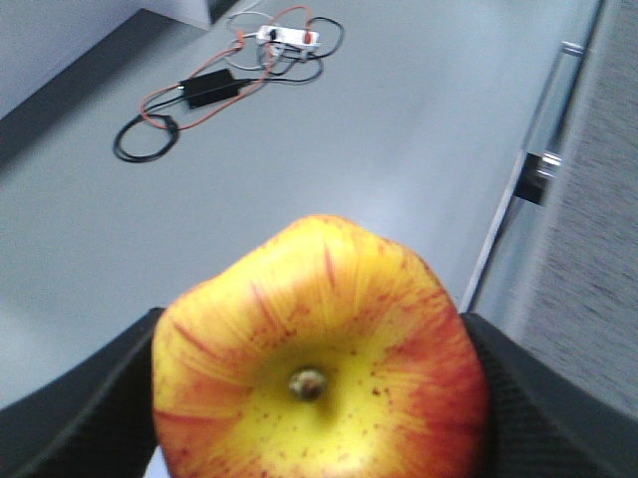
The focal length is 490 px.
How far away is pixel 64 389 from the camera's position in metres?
0.083

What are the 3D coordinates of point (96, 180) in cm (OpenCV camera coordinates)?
(-64.5, -12.6, 143.9)

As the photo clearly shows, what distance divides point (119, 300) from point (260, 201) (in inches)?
17.77

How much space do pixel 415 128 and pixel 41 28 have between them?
4.048ft

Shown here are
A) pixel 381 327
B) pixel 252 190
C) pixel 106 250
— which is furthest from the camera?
pixel 252 190

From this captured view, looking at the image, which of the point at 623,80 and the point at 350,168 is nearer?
the point at 623,80

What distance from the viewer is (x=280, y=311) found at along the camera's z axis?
8.7 cm

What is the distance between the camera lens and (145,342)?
9.8 cm

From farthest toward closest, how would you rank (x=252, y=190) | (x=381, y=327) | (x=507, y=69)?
(x=507, y=69) → (x=252, y=190) → (x=381, y=327)

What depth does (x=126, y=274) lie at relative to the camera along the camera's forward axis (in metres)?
1.269

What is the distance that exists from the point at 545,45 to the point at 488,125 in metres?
0.509

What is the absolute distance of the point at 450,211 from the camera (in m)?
1.388

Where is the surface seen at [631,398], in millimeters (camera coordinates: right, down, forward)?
(173, 97, 273)

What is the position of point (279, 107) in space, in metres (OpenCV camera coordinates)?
(-0.127, -0.387, 1.624)

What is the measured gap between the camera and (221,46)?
1.795 meters

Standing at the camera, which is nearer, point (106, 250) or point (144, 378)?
point (144, 378)

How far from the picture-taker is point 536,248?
0.336 metres

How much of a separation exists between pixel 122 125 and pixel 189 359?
1.626m

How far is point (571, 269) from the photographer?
32.0cm

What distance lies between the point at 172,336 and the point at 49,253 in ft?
4.549

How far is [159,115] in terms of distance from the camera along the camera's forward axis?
1.592 m

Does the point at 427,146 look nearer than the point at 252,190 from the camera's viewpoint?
No

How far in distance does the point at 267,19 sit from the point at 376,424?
1996 millimetres
